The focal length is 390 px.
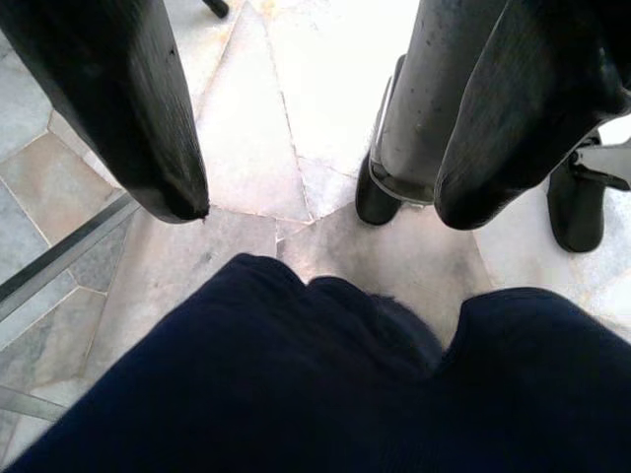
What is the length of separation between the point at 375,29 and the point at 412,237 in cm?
33.0

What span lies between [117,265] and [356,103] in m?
0.443

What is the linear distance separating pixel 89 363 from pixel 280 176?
1.349 ft

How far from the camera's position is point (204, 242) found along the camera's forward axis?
0.599m

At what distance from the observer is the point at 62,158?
621mm

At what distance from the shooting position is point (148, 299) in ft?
1.973

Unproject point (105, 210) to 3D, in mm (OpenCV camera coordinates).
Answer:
(-289, -47, 540)

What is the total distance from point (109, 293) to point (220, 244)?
189 millimetres

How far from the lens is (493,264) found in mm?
565

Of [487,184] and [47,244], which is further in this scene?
[47,244]

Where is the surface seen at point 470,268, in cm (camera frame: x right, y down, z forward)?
(22.6, 3.5, 56.7)

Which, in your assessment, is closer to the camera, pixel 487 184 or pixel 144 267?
pixel 487 184

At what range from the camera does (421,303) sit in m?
0.569

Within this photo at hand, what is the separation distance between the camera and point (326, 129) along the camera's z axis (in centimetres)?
59.7

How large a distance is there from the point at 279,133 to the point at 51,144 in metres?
0.367

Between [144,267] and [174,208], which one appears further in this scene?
[144,267]

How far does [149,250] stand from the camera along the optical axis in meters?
0.604

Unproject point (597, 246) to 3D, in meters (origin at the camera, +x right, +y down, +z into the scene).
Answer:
(0.406, 0.004, 0.556)

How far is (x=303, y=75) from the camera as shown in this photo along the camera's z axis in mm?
604

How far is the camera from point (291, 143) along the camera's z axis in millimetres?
598

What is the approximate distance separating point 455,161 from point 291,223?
0.507 m
